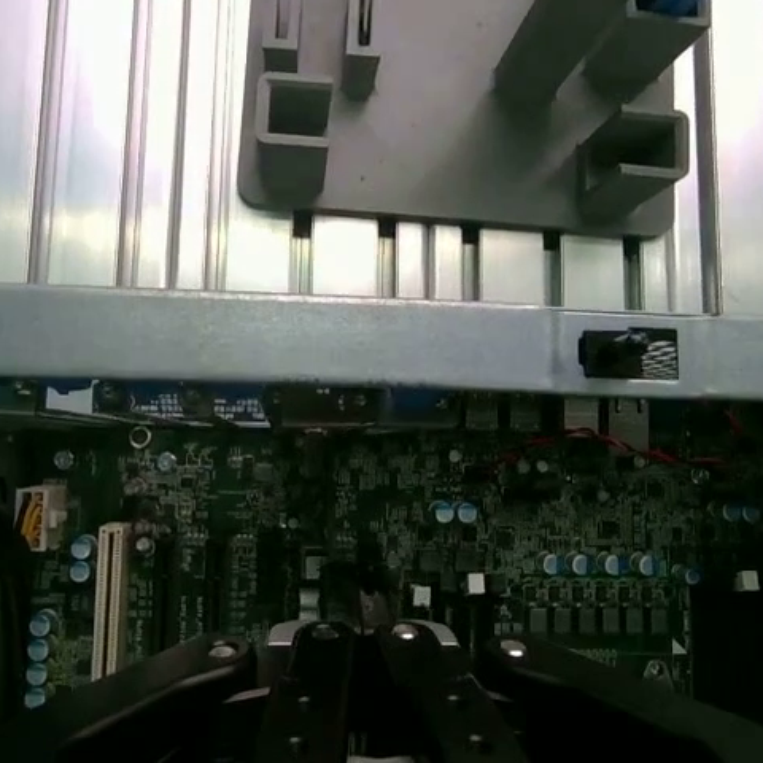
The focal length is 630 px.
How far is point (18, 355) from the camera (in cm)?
11.1
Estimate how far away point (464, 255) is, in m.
0.30
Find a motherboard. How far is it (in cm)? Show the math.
Location: (579, 539)
Edges: (37, 566), (751, 551)
Size in the image = sqrt((751 - 37)**2 + (566 - 551)**2) = 714 px
Actual size ~ 29.9 cm
Distance = focal length * actual size / size in the image = 630 * 29.9 / 714 = 26.4 cm
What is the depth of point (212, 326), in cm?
11.3
